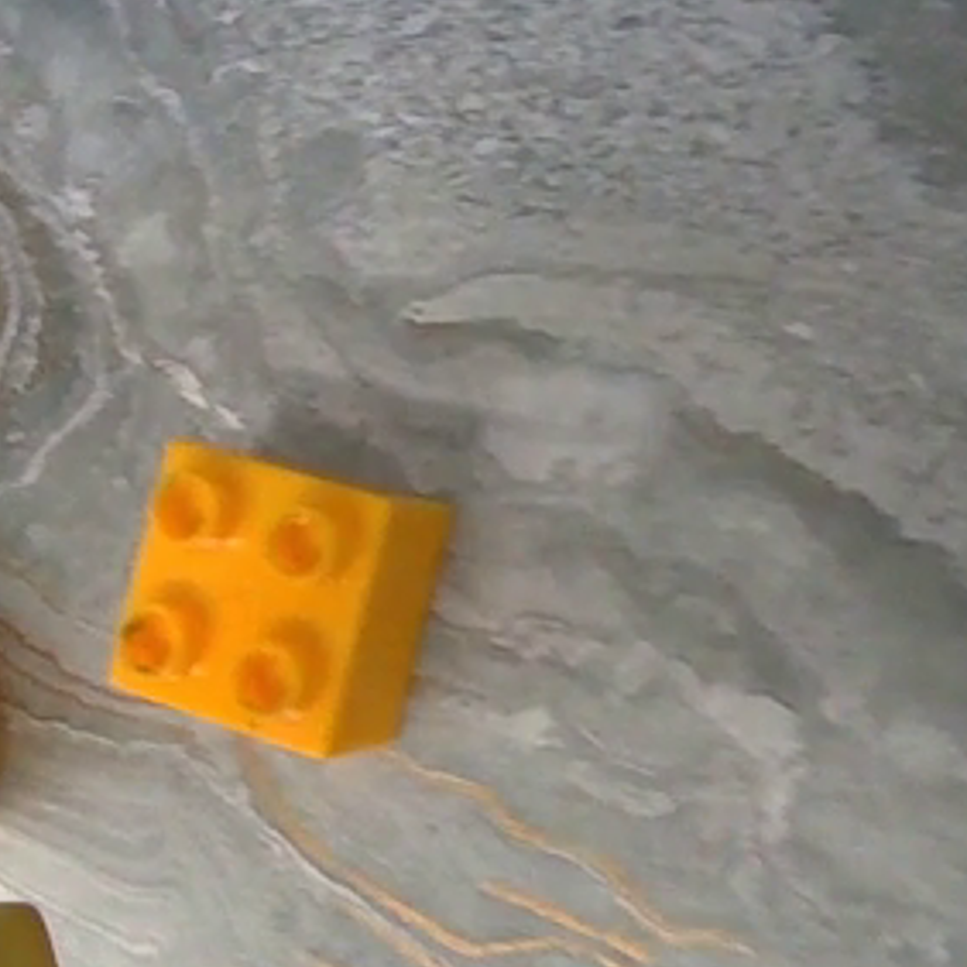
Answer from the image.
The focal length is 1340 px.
Operator: Quick check: width of the orange-yellow brick at (282,584)?
Robot: 1.4 inches
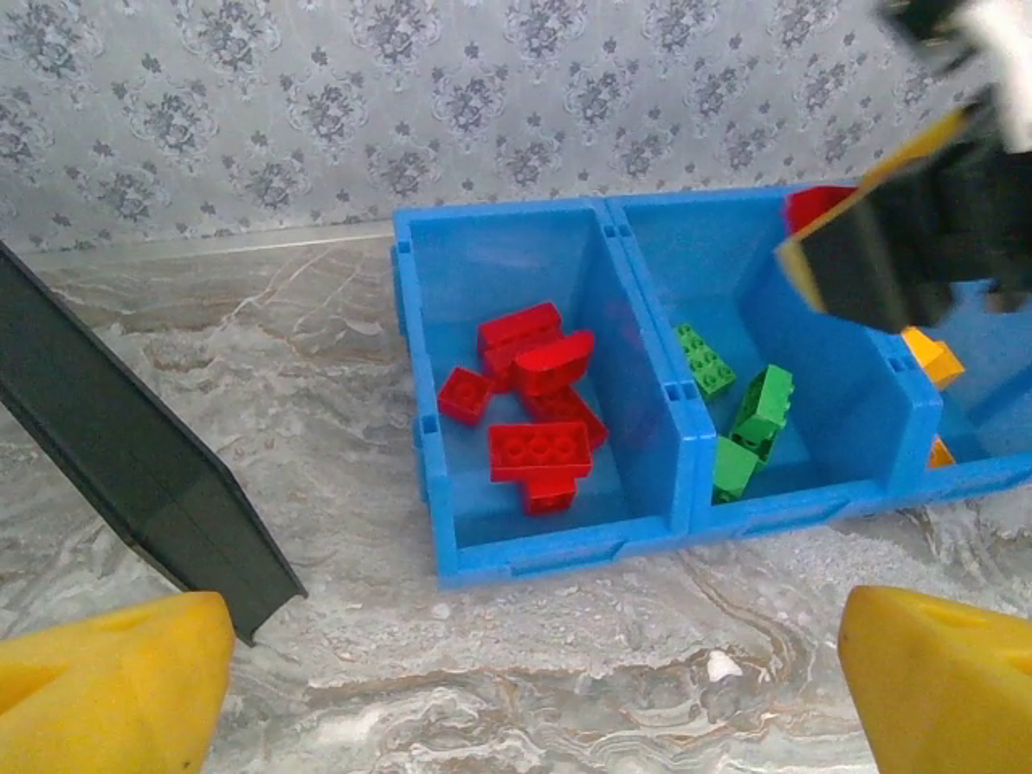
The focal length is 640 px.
Operator: Quick check: width of the red lego at (463,399)?
Robot: 1.4 inches
